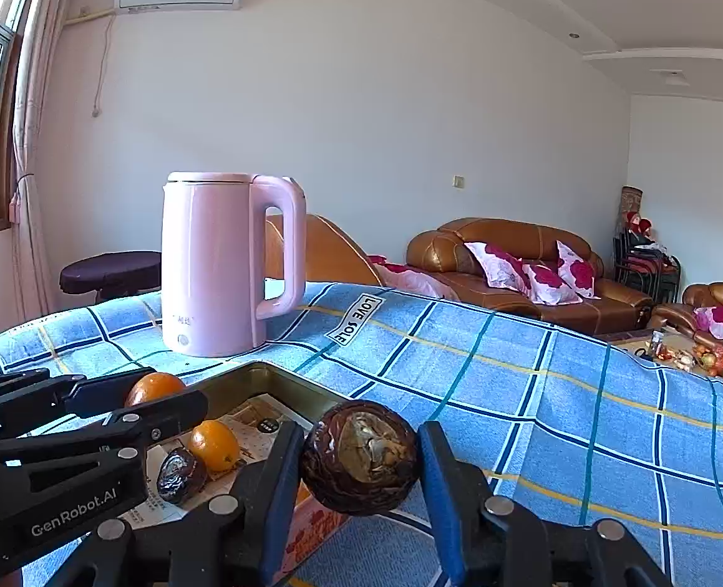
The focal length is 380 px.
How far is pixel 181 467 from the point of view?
0.679 ft

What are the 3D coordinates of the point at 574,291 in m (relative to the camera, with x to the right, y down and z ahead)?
(1.594, -0.045, 2.556)

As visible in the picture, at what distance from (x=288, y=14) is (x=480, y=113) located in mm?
1611

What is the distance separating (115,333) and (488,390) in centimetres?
45.9

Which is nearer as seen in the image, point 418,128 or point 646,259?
point 418,128

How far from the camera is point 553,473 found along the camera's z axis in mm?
254

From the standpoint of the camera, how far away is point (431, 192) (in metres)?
2.693

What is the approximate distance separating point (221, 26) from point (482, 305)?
230.5cm

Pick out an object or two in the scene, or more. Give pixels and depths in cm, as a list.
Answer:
- blue checked tablecloth [571, 402]: 33.0 cm
- wrinkled dark brown passion fruit [360, 458]: 10.1 cm

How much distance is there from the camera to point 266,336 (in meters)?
0.484

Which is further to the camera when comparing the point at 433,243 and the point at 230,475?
the point at 433,243

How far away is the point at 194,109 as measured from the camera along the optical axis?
194.3 cm

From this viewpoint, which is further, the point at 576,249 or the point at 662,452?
the point at 576,249

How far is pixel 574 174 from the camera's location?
322.1 centimetres

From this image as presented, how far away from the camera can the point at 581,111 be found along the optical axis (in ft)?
10.163

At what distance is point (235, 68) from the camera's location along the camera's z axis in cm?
196.7

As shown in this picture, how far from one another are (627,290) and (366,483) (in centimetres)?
361.1

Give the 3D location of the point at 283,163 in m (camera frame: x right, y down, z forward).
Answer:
(-0.476, -0.813, 2.250)
